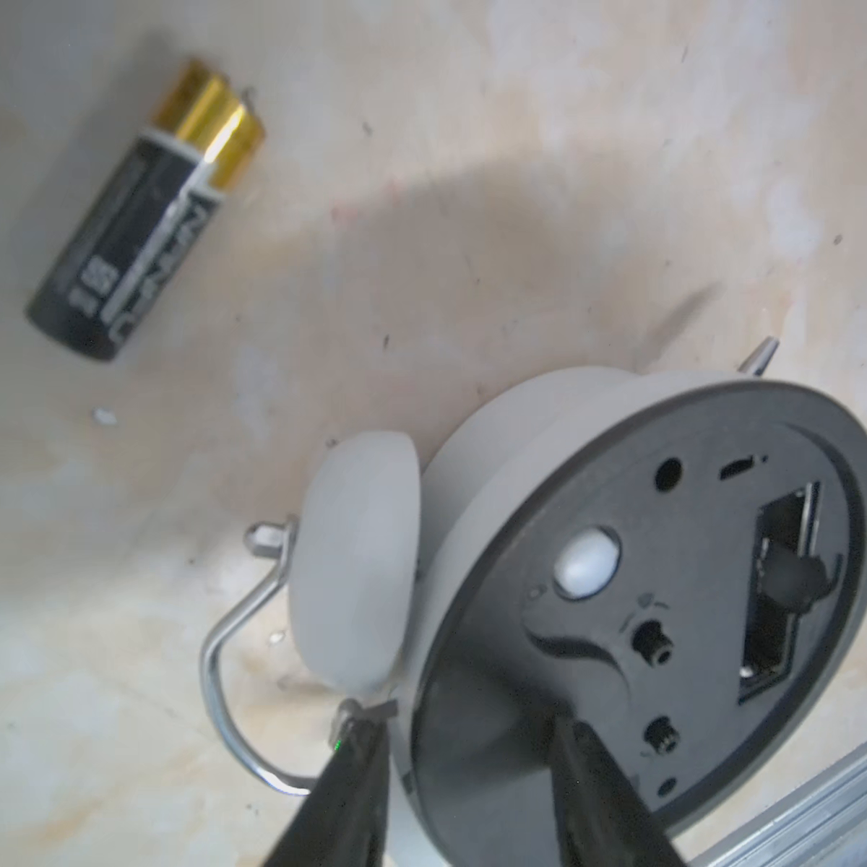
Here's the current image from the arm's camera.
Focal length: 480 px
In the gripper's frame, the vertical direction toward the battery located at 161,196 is up.
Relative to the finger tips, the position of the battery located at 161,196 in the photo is higher.
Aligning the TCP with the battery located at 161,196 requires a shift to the left.
